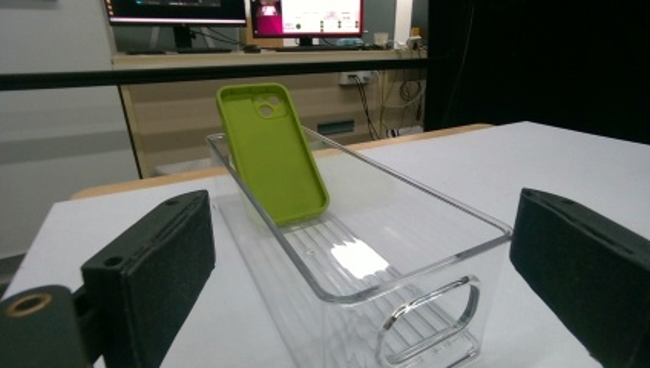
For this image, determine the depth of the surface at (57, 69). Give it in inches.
It's 42.7 in away.
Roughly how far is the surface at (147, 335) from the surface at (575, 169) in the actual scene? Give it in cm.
About 52.0 cm, straight-line.
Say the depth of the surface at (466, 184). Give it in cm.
39.0 cm.
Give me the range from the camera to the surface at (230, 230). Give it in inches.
Its depth is about 11.6 in.
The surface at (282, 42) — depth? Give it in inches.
Approximately 73.5 in.
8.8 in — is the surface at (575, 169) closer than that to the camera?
No
